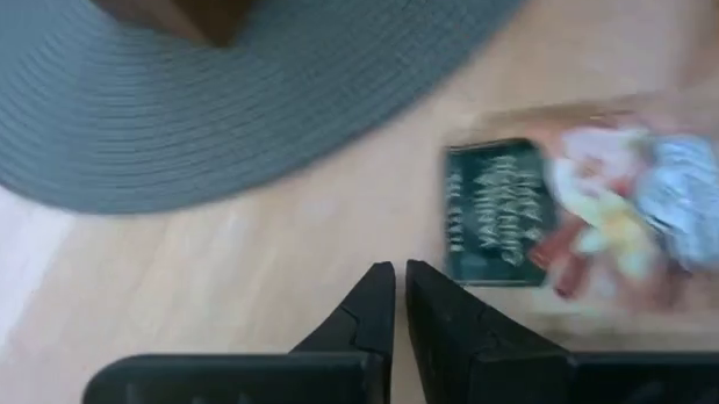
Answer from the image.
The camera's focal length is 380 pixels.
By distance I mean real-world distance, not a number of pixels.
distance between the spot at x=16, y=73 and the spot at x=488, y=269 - 24.8 cm
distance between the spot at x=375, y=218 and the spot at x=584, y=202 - 6.0 cm
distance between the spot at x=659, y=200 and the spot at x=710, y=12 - 6.1 cm
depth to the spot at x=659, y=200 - 9.9 cm
